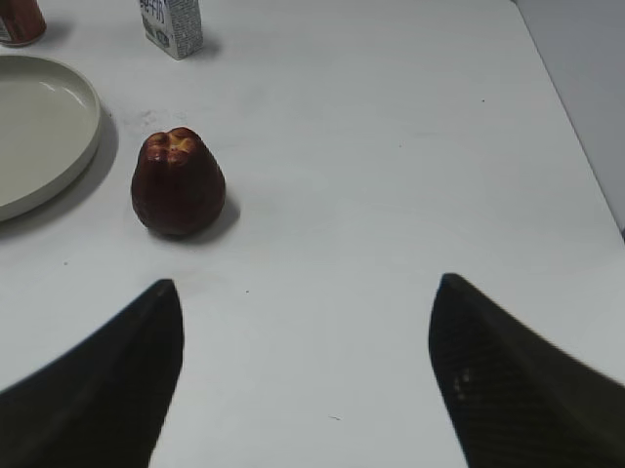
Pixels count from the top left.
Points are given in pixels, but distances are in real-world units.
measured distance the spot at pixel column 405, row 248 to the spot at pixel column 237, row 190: 0.158m
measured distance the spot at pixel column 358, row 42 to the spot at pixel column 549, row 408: 0.546m
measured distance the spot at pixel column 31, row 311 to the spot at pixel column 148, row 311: 0.328m
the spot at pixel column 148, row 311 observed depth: 0.098m
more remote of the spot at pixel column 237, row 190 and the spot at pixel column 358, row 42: The spot at pixel column 358, row 42
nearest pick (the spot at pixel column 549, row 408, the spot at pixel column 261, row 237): The spot at pixel column 549, row 408
